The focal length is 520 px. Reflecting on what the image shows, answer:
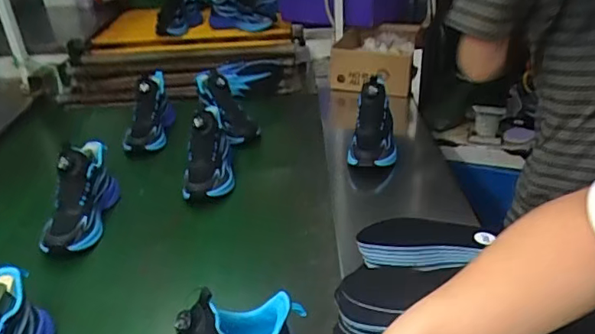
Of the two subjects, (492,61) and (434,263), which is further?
(492,61)

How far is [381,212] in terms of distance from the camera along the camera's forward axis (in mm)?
1077

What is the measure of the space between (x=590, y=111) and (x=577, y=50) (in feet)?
0.307

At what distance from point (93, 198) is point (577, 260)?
0.782 meters

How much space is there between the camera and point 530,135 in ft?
4.852

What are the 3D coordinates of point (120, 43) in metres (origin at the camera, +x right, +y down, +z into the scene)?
(-0.604, -0.423, 1.793)

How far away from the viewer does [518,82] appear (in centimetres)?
159.5

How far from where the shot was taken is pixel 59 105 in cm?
161.9

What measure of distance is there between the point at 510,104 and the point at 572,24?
31.08 inches

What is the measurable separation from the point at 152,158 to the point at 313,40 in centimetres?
80.2

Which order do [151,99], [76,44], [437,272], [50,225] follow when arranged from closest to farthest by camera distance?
[437,272] < [50,225] < [151,99] < [76,44]

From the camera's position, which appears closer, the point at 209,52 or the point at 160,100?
the point at 160,100

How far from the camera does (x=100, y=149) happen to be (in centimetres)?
99.2

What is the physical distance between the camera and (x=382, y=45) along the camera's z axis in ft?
6.004

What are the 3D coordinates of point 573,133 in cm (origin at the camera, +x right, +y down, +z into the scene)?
(42.4, -5.2, 79.5)

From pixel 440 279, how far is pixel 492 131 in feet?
3.044

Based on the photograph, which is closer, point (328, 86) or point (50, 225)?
point (50, 225)

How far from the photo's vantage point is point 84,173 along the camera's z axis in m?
0.936

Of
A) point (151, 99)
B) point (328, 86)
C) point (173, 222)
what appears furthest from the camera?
point (328, 86)

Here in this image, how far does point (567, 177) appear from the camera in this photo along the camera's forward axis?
828 mm

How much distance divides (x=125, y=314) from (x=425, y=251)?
0.451 m

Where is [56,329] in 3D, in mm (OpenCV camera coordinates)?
(-333, 224, 723)

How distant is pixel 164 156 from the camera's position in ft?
3.987
